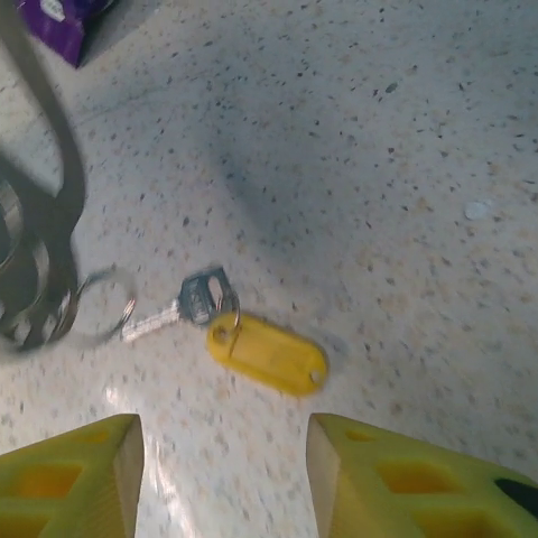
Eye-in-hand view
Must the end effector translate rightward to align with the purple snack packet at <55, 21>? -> no
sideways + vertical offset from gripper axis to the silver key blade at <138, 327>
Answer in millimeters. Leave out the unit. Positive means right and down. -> [-37, 35]
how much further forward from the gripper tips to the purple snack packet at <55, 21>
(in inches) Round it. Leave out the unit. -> 8
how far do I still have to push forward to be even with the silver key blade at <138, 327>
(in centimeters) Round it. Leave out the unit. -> 10
